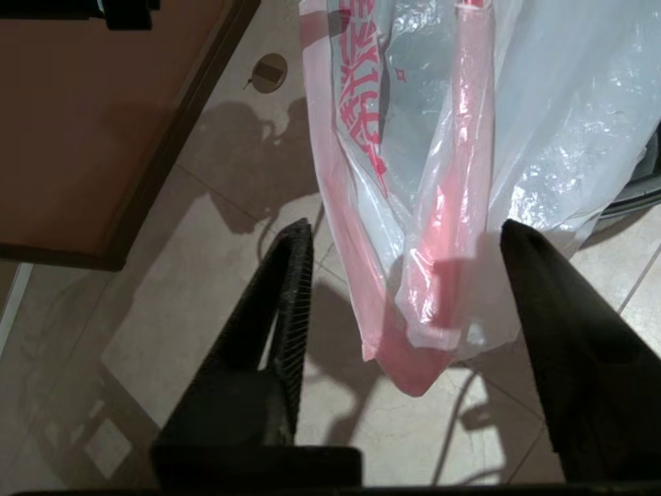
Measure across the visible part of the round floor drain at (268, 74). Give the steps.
Real size ≈ 5.7 cm
Opposite edges: (258, 91), (280, 55)
Size in the image = √((280 − 258)² + (91 − 55)²) = 42 px
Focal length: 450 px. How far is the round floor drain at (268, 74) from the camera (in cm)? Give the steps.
Depth = focal length × real size ÷ size in the image = 450 × 5.7 ÷ 42 = 61.1 cm
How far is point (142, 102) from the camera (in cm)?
58.5
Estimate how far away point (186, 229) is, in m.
0.636
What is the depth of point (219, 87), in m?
0.640
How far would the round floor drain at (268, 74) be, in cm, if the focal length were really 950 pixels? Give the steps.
Depth = focal length × real size ÷ size in the image = 950 × 5.7 ÷ 42 = 128.9 cm
